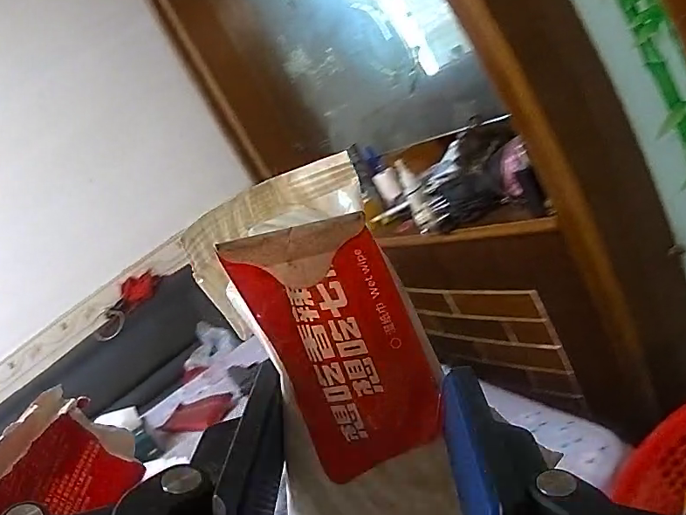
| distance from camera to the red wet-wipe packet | 120 millimeters |
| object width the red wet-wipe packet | 33 millimeters |
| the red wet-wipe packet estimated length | 60 millimeters |
